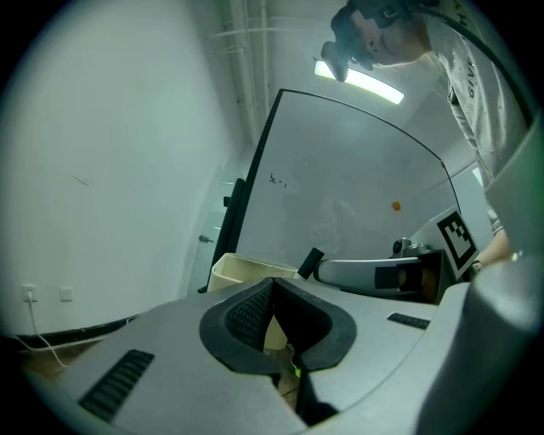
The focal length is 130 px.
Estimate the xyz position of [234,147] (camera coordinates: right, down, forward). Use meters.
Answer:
(-0.786, -1.448, 2.440)

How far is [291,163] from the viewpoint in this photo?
0.327 metres

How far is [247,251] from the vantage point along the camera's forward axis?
0.256m

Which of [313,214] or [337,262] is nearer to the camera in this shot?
[337,262]

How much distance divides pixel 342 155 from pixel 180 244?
1.907 meters

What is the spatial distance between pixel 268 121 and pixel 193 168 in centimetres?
155.0

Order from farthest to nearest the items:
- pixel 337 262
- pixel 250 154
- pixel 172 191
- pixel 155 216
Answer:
1. pixel 250 154
2. pixel 172 191
3. pixel 155 216
4. pixel 337 262

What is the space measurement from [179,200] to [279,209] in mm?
1592

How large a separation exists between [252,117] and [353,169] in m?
2.722

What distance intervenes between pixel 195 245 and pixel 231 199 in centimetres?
193.9

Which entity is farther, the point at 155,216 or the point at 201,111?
the point at 201,111

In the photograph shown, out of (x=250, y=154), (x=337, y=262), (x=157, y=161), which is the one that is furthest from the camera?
(x=250, y=154)

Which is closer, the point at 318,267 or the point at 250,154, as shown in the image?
the point at 318,267

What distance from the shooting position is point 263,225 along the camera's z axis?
0.273 meters

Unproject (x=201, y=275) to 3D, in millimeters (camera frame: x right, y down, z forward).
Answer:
(-1134, 965, 1826)

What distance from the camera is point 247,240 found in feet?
0.861

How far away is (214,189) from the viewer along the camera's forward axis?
2.075 m

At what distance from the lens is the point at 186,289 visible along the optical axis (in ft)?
5.203

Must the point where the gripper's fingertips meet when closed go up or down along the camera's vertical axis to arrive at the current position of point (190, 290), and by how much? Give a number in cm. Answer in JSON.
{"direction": "down", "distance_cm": 109.6}

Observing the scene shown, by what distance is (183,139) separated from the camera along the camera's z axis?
119.0 centimetres

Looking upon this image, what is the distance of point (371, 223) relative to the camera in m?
0.288

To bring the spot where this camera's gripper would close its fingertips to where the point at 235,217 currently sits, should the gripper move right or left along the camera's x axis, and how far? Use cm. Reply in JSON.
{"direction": "left", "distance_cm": 8.6}

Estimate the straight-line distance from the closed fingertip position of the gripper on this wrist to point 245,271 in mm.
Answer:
98

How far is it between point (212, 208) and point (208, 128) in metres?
1.281

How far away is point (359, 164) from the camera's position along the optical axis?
1.144 ft

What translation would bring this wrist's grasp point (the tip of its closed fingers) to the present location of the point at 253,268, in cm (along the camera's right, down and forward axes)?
(-3.5, 2.4, 7.3)

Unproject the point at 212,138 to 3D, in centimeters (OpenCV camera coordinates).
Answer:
(-92.4, -120.5, 170.7)
